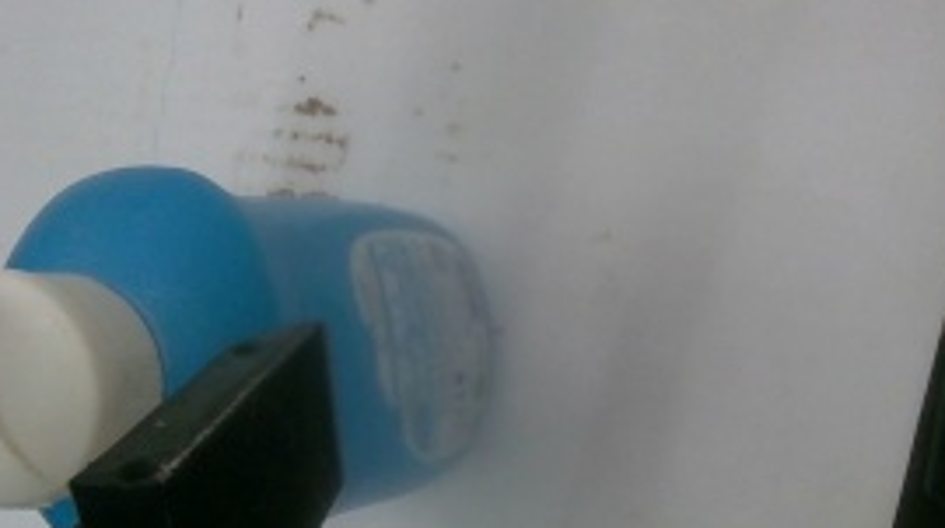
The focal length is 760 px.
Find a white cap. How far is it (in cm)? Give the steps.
Pixel: (5, 358)
Edge pixels: (5, 270), (5, 505)
Size in the image = 505 - 270 = 235 px
Actual size ~ 3.1 cm
Depth = focal length * actual size / size in the image = 760 * 3.1 / 235 = 10.0 cm
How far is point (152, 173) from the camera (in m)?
0.130
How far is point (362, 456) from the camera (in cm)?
17.2
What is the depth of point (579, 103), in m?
0.273
